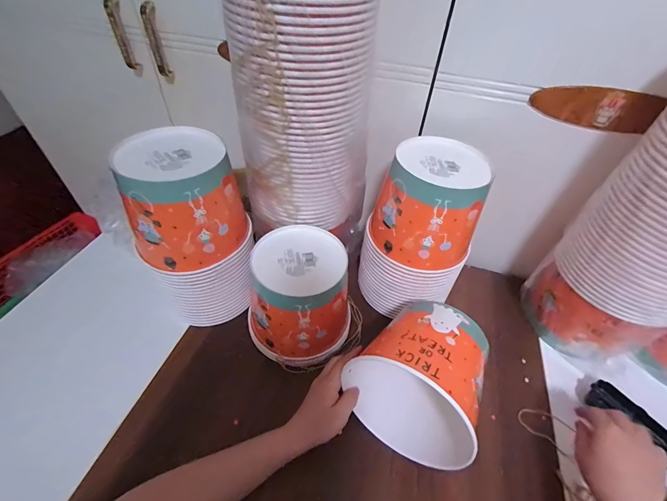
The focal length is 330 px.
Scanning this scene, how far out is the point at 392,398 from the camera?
0.425m

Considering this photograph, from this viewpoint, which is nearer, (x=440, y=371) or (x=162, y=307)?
(x=440, y=371)

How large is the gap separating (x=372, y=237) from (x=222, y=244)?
8.84 inches

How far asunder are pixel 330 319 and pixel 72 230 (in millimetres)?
843

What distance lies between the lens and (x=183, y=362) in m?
0.485

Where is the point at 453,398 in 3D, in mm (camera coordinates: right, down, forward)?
(120, 148, 329)

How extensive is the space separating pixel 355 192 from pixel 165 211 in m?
0.276

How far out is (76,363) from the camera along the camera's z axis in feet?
2.191

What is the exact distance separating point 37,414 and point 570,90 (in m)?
1.057

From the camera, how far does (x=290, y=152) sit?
401 millimetres

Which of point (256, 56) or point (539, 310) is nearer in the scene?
point (256, 56)

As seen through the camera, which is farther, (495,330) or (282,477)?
(495,330)

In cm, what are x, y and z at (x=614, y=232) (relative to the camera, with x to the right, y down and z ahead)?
(33.5, -2.1, 39.0)

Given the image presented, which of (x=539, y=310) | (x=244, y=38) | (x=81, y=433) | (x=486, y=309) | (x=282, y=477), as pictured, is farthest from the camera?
(x=81, y=433)

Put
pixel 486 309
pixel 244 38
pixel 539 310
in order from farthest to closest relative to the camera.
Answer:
pixel 486 309
pixel 539 310
pixel 244 38

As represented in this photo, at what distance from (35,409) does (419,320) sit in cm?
76.3

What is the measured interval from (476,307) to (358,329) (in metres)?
0.230

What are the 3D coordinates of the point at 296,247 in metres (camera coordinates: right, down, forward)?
(-0.053, -0.005, 0.464)

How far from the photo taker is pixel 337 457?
15.94 inches

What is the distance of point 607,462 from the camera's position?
0.340 meters

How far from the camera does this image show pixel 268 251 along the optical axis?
1.467 feet

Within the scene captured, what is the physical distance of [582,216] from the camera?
446 millimetres

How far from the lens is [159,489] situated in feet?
1.120
